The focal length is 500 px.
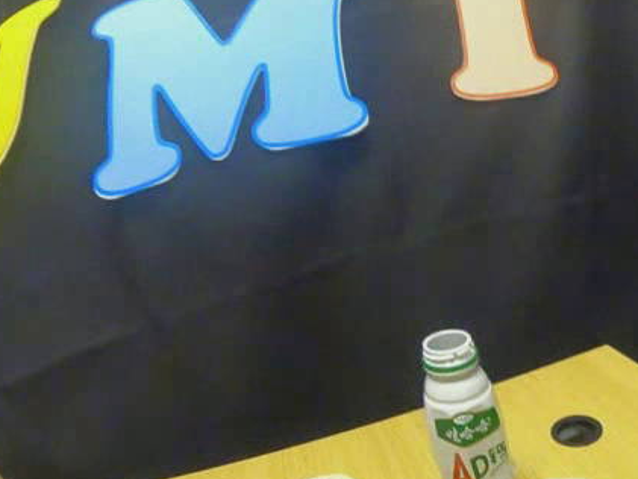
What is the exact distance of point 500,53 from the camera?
0.668 m

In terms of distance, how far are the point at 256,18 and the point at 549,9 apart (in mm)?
446

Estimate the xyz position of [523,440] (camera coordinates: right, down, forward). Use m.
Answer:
(0.189, 0.227, 0.419)

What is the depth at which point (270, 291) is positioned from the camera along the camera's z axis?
630 mm

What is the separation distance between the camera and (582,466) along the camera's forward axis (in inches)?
13.78

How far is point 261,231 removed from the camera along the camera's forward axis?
24.74 inches

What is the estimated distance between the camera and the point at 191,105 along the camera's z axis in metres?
0.612

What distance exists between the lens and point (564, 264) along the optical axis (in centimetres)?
67.3

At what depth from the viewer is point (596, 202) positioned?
0.672 metres

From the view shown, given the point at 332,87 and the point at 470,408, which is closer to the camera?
the point at 470,408

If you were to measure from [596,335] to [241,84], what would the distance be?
685mm

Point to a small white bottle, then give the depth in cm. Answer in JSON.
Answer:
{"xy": [469, 429], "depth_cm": 28.8}

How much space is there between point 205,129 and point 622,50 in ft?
2.126

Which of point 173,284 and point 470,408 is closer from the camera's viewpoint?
point 470,408

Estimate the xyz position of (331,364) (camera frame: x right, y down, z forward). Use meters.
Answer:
(0.011, 0.183, 0.642)

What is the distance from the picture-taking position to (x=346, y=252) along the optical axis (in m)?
0.645

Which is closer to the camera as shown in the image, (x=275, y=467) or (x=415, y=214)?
(x=275, y=467)

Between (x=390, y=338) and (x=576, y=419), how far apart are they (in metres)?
0.286
